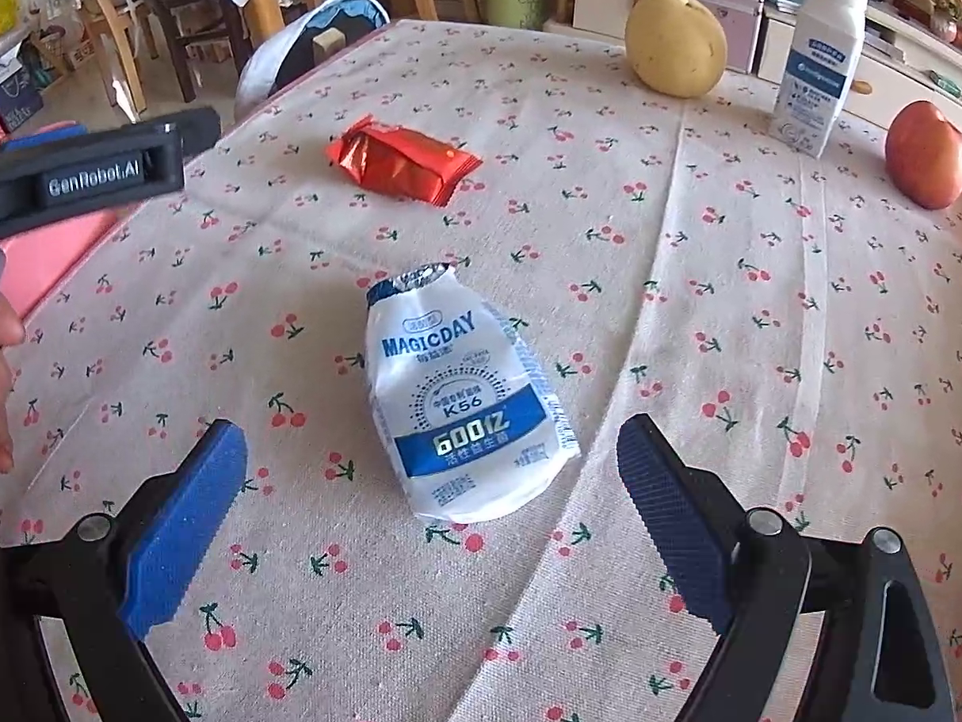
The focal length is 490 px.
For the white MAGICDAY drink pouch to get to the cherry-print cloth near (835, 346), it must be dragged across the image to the right.
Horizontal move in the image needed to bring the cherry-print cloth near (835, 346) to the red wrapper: left.
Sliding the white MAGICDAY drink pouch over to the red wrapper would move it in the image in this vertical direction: up.
